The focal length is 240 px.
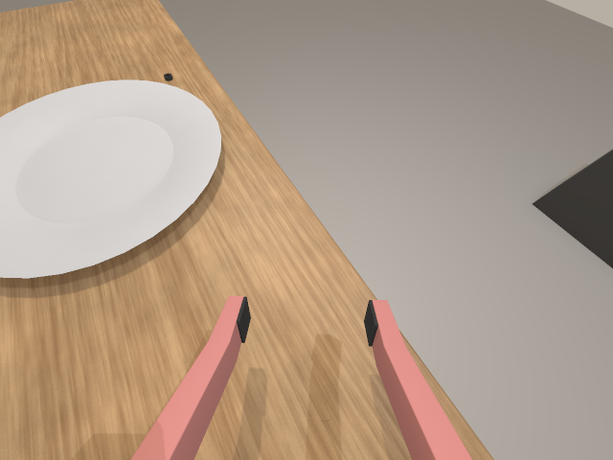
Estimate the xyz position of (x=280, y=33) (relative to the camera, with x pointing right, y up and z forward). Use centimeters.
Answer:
(-24.8, 185.5, 224.0)

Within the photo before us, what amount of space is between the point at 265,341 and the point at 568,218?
1.77 m

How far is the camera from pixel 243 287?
197mm

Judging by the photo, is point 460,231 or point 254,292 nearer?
point 254,292

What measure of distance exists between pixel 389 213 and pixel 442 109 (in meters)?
1.07

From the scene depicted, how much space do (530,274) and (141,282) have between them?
1569mm

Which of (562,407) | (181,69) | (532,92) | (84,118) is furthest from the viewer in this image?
(532,92)

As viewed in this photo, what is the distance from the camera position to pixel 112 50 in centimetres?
36.4

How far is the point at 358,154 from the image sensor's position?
1.51 metres

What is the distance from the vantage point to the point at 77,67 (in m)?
0.34

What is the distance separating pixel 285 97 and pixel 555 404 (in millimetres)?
2170

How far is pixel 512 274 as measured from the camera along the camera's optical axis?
1156mm

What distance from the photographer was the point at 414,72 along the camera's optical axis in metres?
1.99

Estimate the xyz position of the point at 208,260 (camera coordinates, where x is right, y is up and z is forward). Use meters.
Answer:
(-0.086, -0.026, 0.208)

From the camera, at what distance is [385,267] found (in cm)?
115.2

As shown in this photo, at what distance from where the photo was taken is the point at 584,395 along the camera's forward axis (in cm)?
92.6

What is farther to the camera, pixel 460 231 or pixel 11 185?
pixel 460 231
